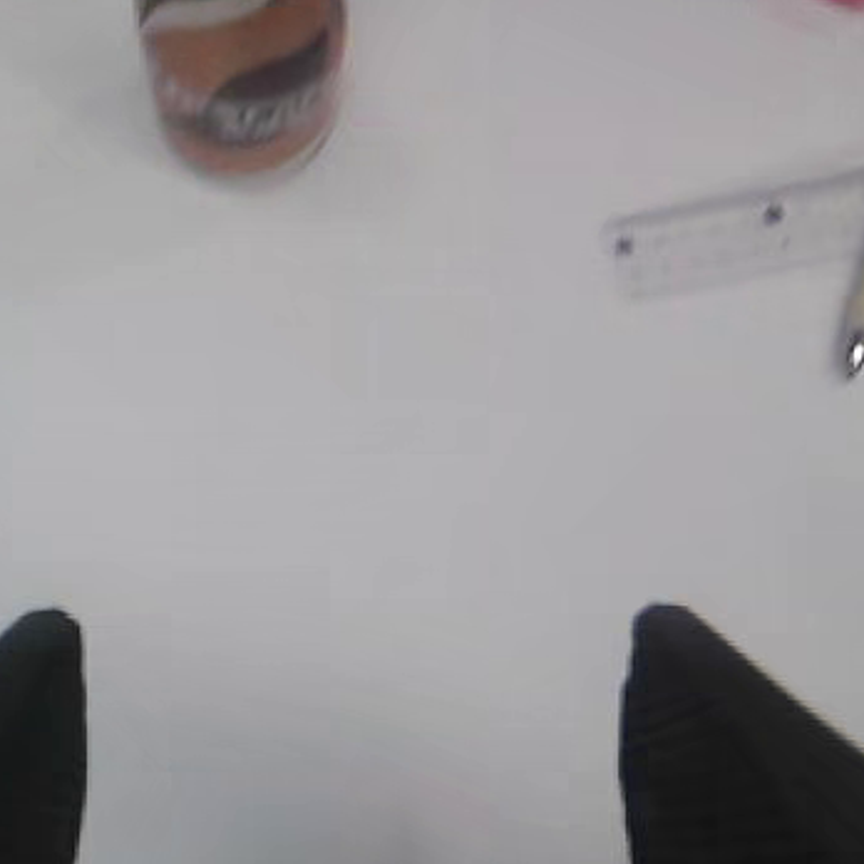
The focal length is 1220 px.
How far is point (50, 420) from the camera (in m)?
0.376
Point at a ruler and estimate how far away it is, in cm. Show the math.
Position in the image: (731, 239)
Opposite edges: (844, 175), (860, 253)
Apparent size = sqrt((860 - 844)^2 + (253 - 175)^2) = 80 px
True size ≈ 2.7 cm
Distance = focal length * true size / apparent size = 1220 * 2.7 / 80 = 41.2 cm
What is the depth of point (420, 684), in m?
0.368
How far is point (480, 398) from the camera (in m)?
0.387
